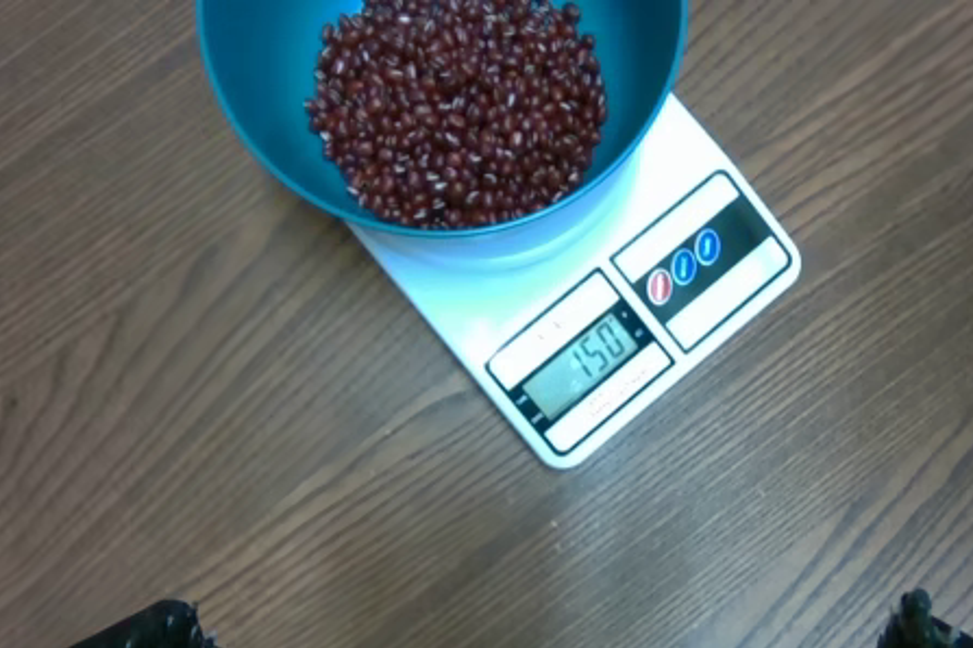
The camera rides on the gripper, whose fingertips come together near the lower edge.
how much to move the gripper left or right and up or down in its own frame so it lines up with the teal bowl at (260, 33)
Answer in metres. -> left by 0.108, up by 0.078
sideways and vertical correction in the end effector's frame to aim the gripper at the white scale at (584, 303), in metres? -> right by 0.015, down by 0.030
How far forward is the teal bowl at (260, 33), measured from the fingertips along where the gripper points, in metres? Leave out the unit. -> 0.222
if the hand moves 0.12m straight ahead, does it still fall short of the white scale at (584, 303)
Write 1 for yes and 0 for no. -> 1
